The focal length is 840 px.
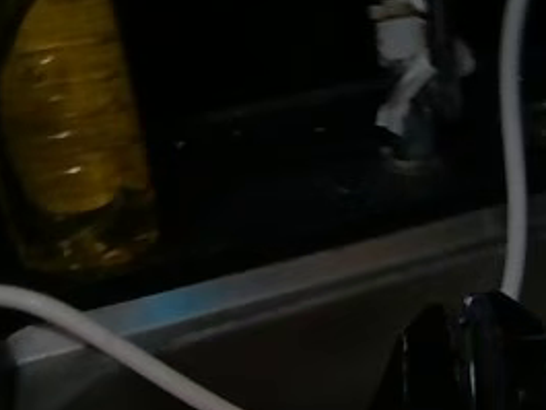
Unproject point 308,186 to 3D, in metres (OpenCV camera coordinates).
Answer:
(0.023, -0.012, 0.529)

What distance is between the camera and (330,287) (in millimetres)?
469

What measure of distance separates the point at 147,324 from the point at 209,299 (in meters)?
0.035

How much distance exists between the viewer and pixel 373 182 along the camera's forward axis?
0.520 metres

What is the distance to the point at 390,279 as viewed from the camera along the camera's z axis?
47.2cm

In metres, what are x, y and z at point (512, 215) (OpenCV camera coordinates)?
(0.141, 0.006, 0.479)

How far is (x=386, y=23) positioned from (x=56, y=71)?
0.609 ft

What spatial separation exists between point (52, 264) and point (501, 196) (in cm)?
26.4

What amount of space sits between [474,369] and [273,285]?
1.259ft

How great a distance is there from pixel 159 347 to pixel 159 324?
0.51 inches

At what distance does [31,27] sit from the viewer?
0.446 m

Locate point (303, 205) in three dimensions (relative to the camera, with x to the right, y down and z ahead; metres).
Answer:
(0.020, 0.000, 0.512)

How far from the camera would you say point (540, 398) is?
81mm

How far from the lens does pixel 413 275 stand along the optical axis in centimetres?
47.4

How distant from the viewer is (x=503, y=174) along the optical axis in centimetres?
51.0

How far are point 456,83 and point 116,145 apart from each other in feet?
0.629

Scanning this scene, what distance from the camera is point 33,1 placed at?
44.0cm

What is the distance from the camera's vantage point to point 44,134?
0.466 metres
